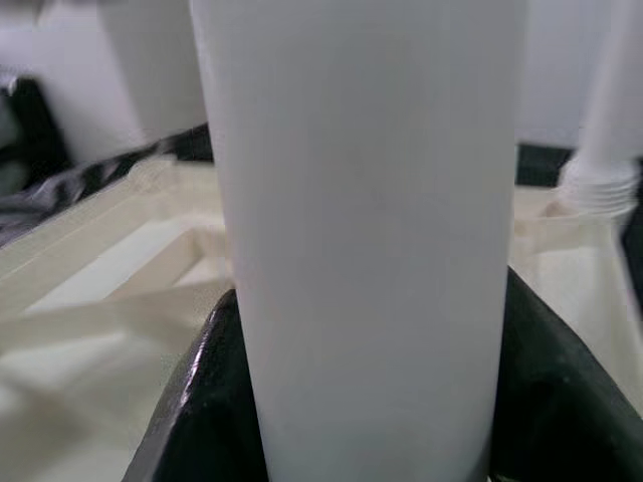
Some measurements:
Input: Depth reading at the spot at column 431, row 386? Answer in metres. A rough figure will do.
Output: Maybe 0.05 m.
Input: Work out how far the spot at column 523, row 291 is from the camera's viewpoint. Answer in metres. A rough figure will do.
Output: The spot at column 523, row 291 sits about 0.07 m away.
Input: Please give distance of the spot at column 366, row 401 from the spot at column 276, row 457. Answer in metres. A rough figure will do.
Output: approx 0.02 m
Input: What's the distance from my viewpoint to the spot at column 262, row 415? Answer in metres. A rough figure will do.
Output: I'd say 0.06 m.
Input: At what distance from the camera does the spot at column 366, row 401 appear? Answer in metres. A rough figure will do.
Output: Roughly 0.05 m.
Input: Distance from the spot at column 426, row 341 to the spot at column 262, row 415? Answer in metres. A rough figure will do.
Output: Roughly 0.03 m in a straight line.
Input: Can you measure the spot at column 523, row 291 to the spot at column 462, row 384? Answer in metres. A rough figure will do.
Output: I'd say 0.02 m.
